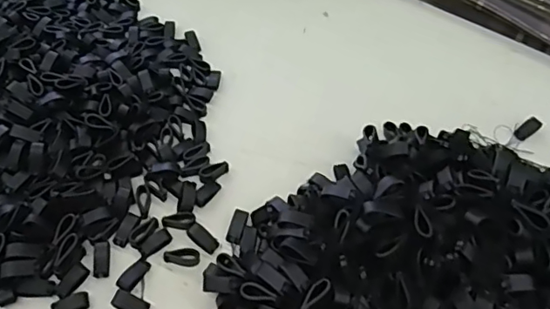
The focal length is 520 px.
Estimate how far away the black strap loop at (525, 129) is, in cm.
42.1
